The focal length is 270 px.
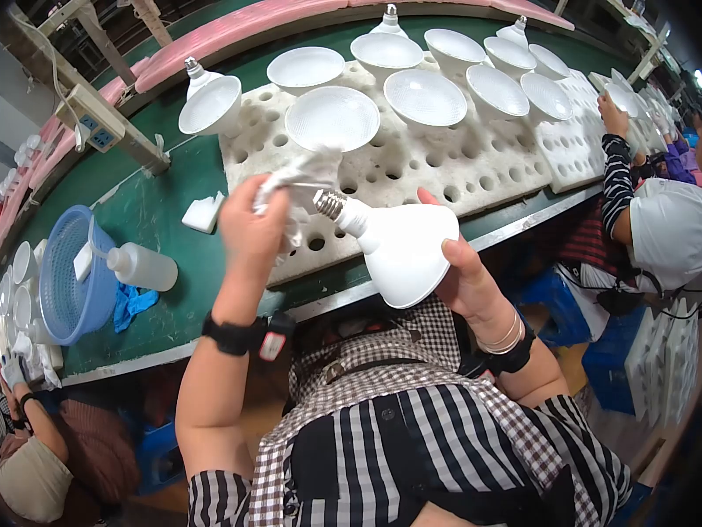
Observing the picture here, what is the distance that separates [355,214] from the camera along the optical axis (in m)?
0.239

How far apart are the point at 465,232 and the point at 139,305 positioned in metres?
0.574

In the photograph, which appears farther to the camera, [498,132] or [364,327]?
[364,327]

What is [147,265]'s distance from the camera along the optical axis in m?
0.304

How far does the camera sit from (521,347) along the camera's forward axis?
0.860 feet

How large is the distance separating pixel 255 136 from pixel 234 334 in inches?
12.54

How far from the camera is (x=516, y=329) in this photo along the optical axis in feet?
0.849

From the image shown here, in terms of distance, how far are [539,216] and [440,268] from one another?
32.9 centimetres

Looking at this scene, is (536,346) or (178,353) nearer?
(536,346)

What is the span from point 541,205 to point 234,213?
502mm

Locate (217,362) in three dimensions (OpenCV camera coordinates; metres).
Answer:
(-0.140, 0.106, 0.246)

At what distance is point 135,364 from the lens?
13.68 inches

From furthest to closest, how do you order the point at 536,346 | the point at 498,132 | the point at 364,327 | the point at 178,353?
the point at 364,327 > the point at 498,132 > the point at 178,353 > the point at 536,346

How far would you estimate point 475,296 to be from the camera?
24.3cm

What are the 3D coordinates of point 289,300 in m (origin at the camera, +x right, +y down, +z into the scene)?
(-0.088, 0.054, 0.379)

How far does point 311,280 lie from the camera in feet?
1.251

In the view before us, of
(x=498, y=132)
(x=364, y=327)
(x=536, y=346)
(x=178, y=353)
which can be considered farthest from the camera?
(x=364, y=327)

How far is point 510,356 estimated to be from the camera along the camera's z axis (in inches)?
10.48

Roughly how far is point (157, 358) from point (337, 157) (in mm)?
432

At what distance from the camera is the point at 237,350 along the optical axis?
0.259m

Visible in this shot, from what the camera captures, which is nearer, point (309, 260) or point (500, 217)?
point (309, 260)

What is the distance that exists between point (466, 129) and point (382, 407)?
434 millimetres

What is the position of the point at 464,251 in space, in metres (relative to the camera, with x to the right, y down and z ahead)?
(0.097, -0.010, 0.215)
